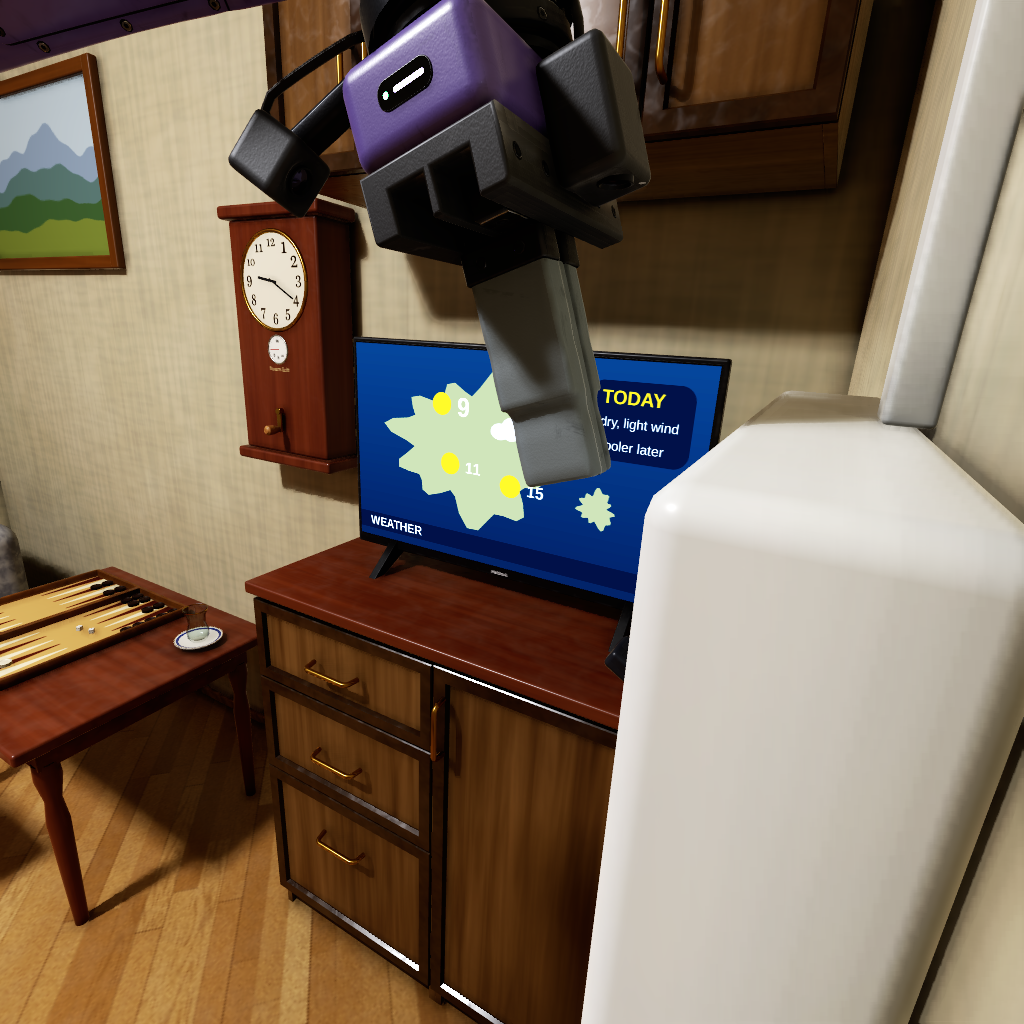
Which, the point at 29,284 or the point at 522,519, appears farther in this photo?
the point at 29,284

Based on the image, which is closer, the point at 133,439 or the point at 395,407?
the point at 395,407

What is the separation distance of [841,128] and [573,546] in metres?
0.691

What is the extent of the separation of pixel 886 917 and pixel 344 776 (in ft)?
3.788

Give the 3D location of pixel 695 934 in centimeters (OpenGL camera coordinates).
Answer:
(3.7, -8.5, -11.3)

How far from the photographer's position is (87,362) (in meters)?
2.040

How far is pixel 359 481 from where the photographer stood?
48.35 inches

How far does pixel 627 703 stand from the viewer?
111mm

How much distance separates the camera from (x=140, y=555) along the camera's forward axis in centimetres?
218.4

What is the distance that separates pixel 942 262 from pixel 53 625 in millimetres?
1982

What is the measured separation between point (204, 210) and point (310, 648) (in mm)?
1284

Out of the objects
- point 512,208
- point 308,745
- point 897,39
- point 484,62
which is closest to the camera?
point 484,62

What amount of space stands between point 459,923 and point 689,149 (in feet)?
4.468

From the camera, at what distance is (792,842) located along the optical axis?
0.324 ft

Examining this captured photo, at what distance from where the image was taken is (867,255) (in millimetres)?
890

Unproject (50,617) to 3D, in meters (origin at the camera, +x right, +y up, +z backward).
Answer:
(-1.259, -0.288, -1.542)

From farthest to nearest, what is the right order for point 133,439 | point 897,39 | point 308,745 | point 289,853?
1. point 133,439
2. point 289,853
3. point 308,745
4. point 897,39

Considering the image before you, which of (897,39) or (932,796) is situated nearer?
(932,796)

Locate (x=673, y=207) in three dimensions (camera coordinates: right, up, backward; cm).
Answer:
(28.7, 54.2, -100.6)

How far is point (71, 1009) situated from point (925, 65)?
2.175 m

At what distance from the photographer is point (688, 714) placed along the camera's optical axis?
102 millimetres

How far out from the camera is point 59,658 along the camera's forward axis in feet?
4.483

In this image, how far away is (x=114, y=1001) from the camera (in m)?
1.185
